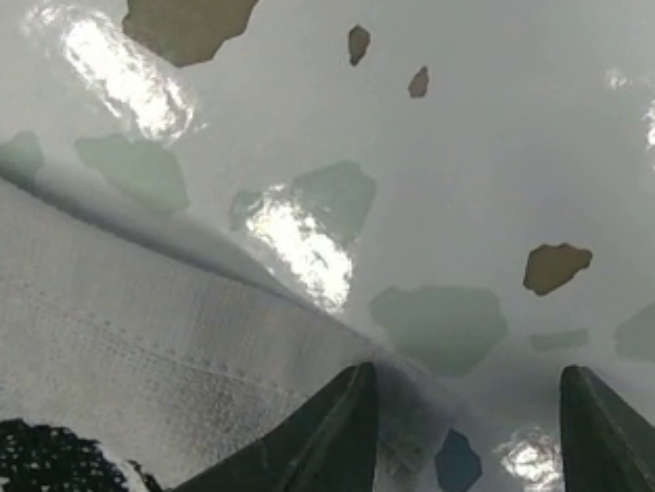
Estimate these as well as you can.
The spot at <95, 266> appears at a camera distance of 15.9 centimetres.
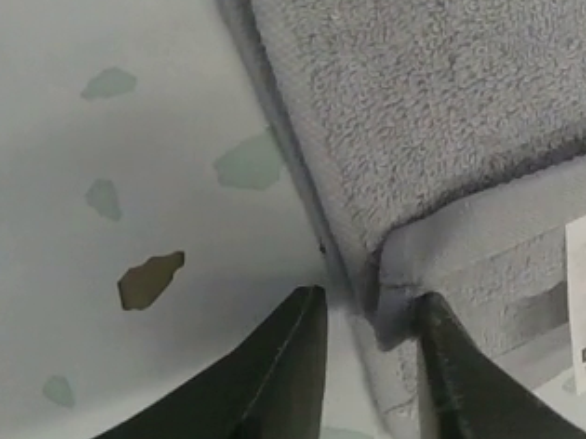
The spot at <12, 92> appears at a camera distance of 12.2 centimetres.
